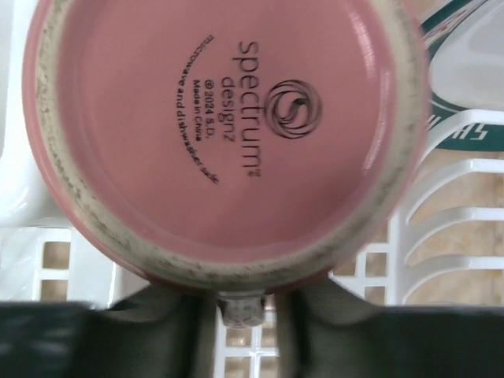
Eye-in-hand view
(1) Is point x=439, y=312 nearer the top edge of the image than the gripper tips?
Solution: no
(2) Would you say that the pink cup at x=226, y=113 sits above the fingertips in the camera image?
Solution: yes
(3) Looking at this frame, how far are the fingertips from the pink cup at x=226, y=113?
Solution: 77 mm
